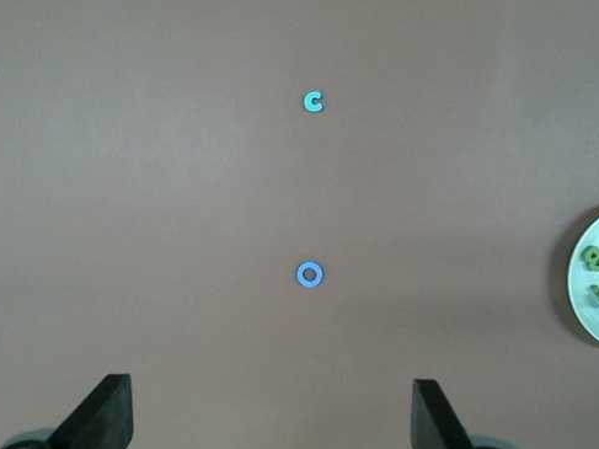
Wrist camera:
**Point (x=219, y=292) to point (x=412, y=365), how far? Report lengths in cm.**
roughly 27.5 centimetres

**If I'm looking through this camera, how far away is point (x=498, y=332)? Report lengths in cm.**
roughly 63.0 centimetres

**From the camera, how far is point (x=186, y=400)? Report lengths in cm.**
roughly 64.4 centimetres

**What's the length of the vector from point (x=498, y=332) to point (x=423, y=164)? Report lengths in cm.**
roughly 24.5 centimetres

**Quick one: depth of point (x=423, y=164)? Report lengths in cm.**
roughly 61.3 centimetres

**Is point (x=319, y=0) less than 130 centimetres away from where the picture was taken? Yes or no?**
yes

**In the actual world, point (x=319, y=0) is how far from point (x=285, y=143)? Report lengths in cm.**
roughly 18.4 centimetres

